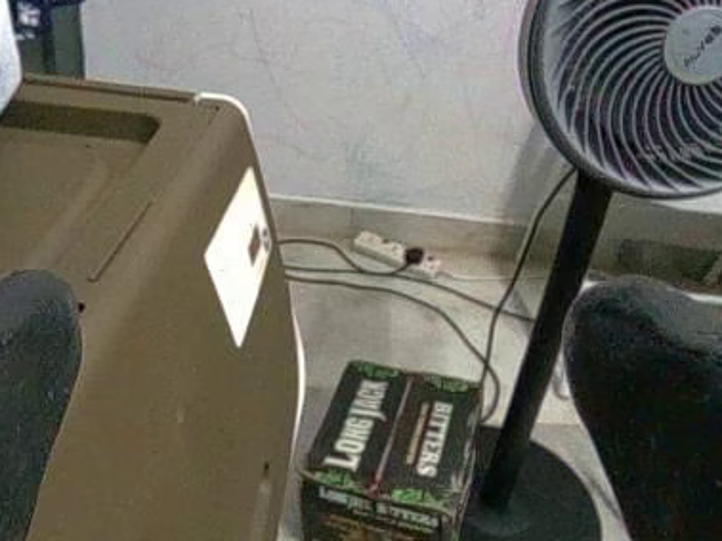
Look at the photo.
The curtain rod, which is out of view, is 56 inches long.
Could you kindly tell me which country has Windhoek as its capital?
Windhoek is the capital of Namibia.

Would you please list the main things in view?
There is a black fan on a stand, a Long Jack Bitters box, a large brown appliance-like object, a white power strip, cables, and two dark gripper tips.

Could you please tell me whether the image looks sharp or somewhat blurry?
Somewhat blurry and grainy

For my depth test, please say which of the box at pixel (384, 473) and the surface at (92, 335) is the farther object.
The box at pixel (384, 473).

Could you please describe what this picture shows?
The picture shows a room corner with a black standing fan, a dark printed carton and a large brown casing on the floor near a power strip with cables, seen between two dark gripper tips.

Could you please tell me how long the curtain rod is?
56 inches

